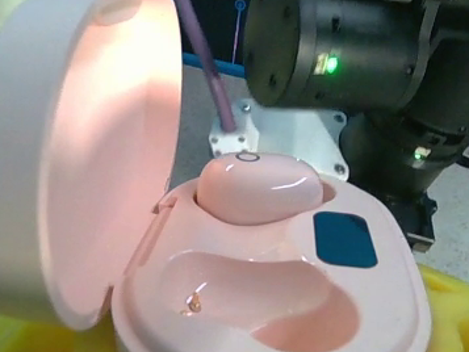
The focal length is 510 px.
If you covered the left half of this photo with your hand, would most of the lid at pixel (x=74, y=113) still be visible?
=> no
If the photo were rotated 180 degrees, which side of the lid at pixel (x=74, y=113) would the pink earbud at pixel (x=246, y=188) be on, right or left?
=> left
